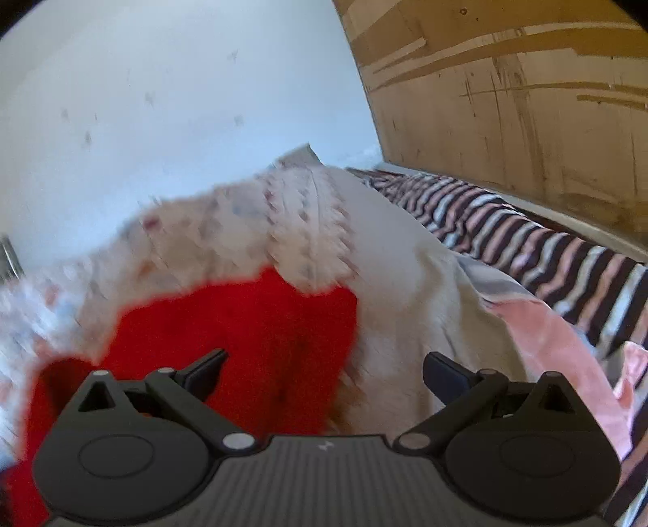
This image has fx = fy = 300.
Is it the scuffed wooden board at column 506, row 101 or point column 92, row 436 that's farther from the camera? scuffed wooden board at column 506, row 101
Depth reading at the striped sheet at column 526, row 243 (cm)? 30.5
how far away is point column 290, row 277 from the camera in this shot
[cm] 34.2
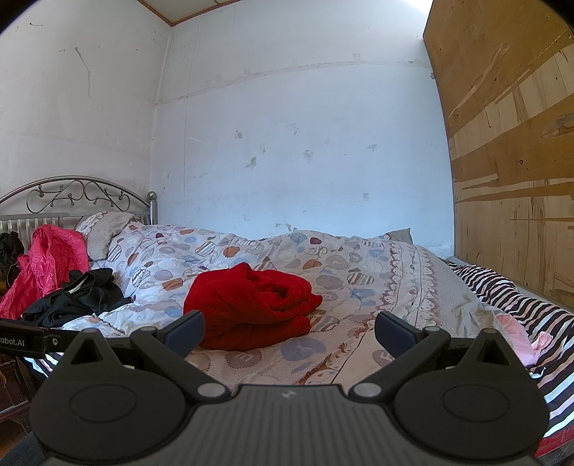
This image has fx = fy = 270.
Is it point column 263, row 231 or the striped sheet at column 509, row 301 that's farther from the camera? point column 263, row 231
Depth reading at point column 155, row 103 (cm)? 198.3
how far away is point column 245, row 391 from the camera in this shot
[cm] 5.4
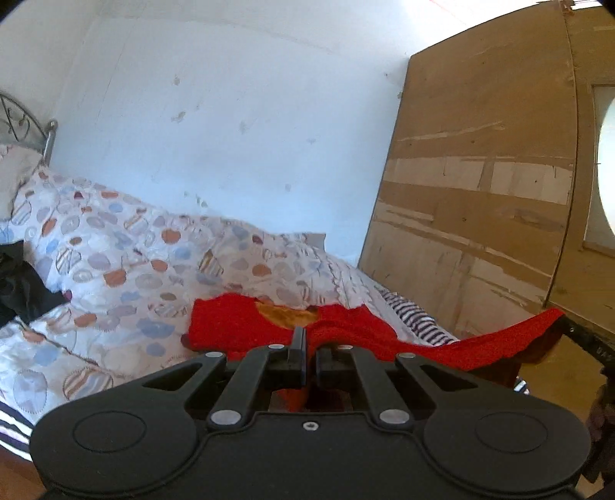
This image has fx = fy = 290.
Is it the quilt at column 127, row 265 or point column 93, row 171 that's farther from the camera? point column 93, row 171
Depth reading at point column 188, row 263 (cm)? 75.4
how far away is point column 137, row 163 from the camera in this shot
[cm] 143.0
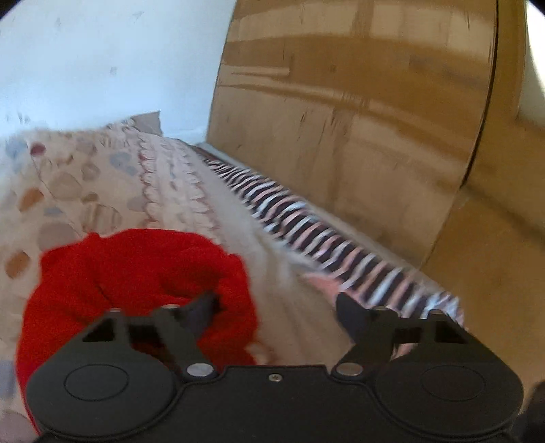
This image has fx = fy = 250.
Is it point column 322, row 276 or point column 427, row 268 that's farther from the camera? point column 427, row 268
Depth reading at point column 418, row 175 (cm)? 58.8
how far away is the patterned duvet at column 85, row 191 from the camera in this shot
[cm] 38.3
